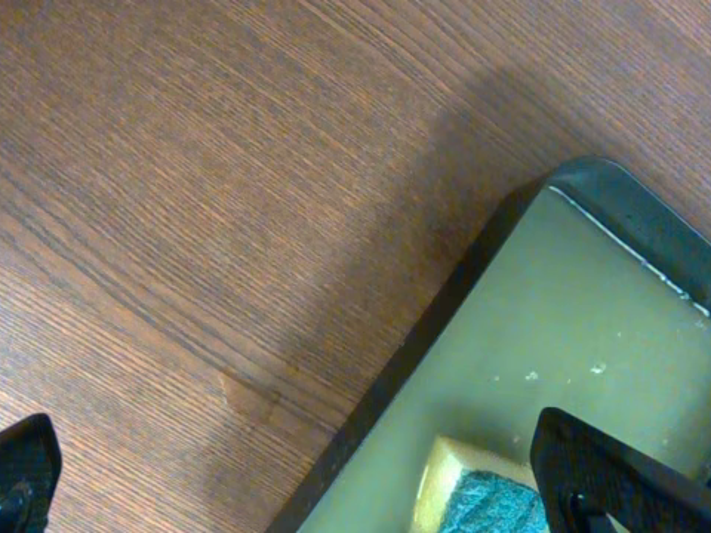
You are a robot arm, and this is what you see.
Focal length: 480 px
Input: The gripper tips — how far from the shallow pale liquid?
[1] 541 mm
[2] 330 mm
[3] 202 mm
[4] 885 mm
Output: 3
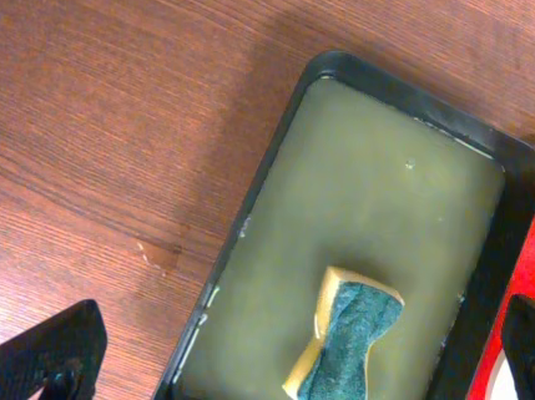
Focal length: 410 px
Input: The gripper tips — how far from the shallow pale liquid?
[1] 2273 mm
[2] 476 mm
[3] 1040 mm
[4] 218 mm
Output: 4
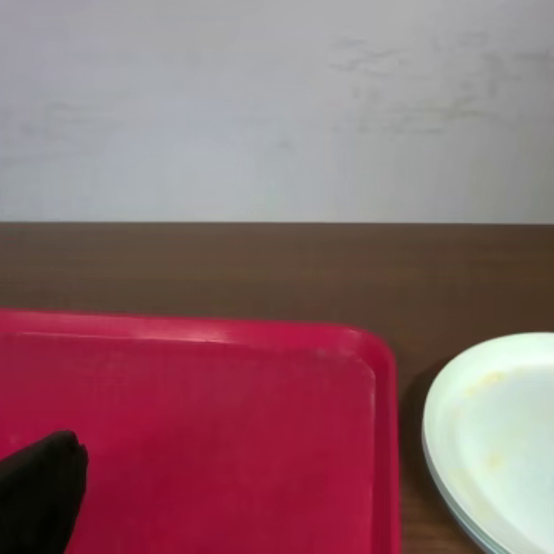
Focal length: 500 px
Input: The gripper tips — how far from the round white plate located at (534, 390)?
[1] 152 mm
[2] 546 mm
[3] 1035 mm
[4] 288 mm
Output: 4
